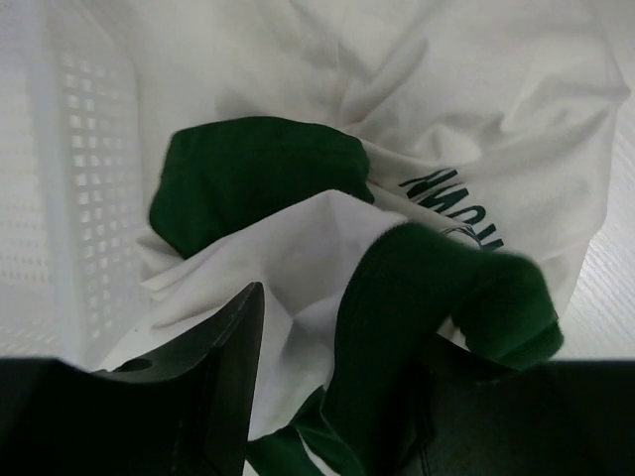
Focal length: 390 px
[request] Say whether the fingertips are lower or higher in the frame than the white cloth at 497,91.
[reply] The fingertips are lower in the frame.
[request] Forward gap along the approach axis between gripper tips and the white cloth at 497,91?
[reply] Still 10.3cm.
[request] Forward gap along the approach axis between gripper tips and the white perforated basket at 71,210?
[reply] Still 5.3cm.
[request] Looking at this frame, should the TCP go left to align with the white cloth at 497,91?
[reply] No
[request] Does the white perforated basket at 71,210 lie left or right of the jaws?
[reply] Left, I think.
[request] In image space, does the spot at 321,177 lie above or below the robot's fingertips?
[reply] In the picture, the spot at 321,177 is above the robot's fingertips.
